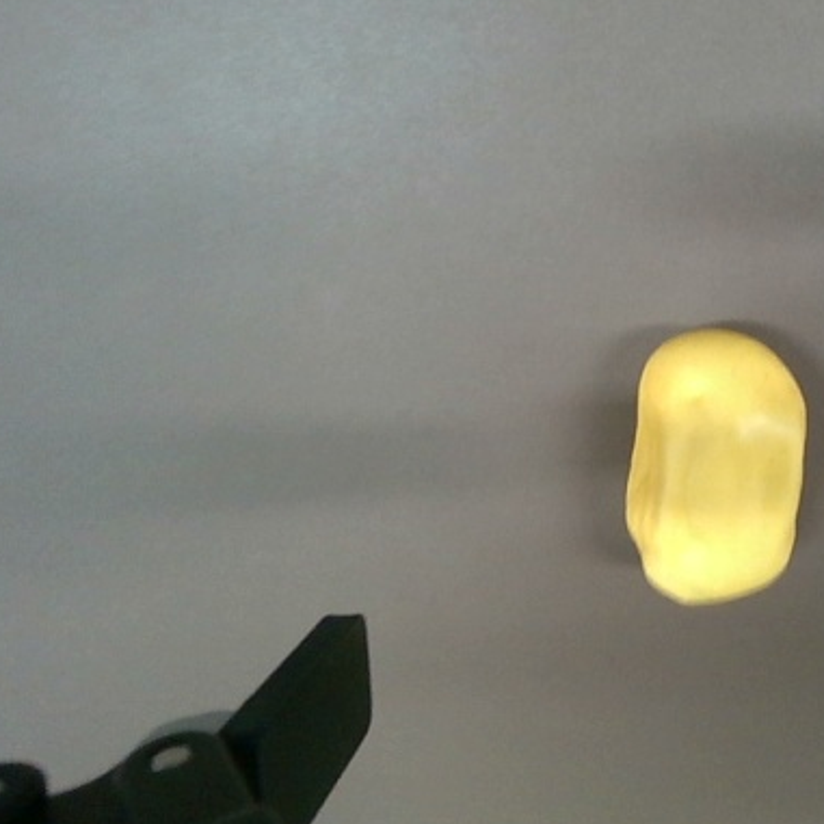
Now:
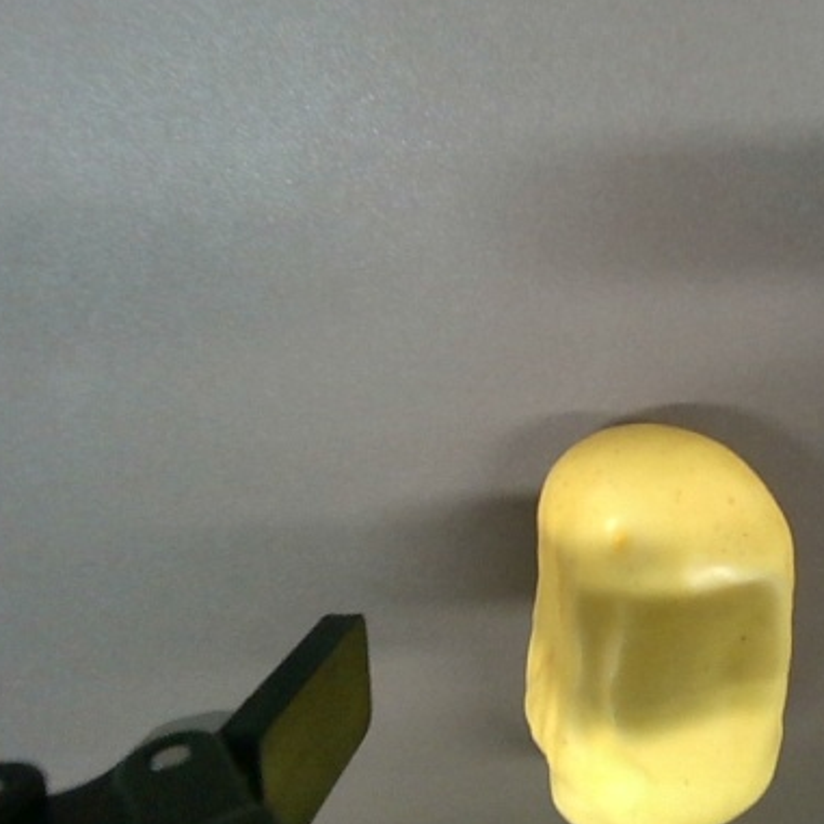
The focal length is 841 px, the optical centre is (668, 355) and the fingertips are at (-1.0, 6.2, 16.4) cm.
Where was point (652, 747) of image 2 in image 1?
[712, 531]
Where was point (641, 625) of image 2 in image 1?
[707, 453]
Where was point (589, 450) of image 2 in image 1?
[676, 344]
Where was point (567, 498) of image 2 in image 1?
[662, 372]
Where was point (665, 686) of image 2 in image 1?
[721, 492]
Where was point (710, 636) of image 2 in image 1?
[751, 460]
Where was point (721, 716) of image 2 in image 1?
[756, 513]
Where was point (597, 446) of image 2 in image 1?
[682, 341]
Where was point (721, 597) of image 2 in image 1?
[758, 438]
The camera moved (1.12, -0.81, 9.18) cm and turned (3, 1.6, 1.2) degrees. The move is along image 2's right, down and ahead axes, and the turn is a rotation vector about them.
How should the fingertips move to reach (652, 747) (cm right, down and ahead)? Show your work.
Match in image 1: (712, 531)
Lens distortion: small
Without the rotation = (712, 531) rotated by (-3, -1.6, -1.2) degrees = (693, 577)
Shift in y = 577 - 747 = -170 px
Pixels from centre = 577 - 355 = 222 px
Depth = (focal length * move down - pixels from centre * move ahead) / shift = (841 * (-0.81) - 222 * 9.18) / (-170) = (-681.21 - 2037.96) / (-170) = -2719.17 / (-170) = 16.0 cm
Right of the camera = (x - centre x) * depth / focal length = (652 - 668) * 16.0 / 841 = -0.3 cm
Down from the camera = (y - centre y) * depth / focal length = (747 - 355) * 16.0 / 841 = 7.5 cm
Offset = (right, down, depth) - fingertips = (-0.3, 7.5, 16.0) - (-1.0, 6.2, 16.4) = (0.7, 1.3, -0.4) cm
Between the fingers? maybe
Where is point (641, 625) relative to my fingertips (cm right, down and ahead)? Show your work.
Match in image 1: (707, 453)
Lens distortion: small
Without the rotation = (707, 453) rotated by (-3, -1.6, -1.2) degrees = (686, 497)
Shift in y = 497 - 625 = -128 px
Pixels from centre = 497 - 355 = 142 px
Depth = (focal length * move down - pixels from centre * move ahead) / shift = (841 * (-0.81) - 142 * 9.18) / (-128) = (-681.21 - 1303.56) / (-128) = -1984.77 / (-128) = 15.5 cm
Right of the camera = (x - centre x) * depth / focal length = (641 - 668) * 15.5 / 841 = -0.5 cm
Down from the camera = (y - centre y) * depth / focal length = (625 - 355) * 15.5 / 841 = 5.0 cm
Offset = (right, down, depth) - fingertips = (-0.5, 5.0, 15.5) - (-1.0, 6.2, 16.4) = (0.5, -1.2, -0.9) cm
Between the fingers? maybe
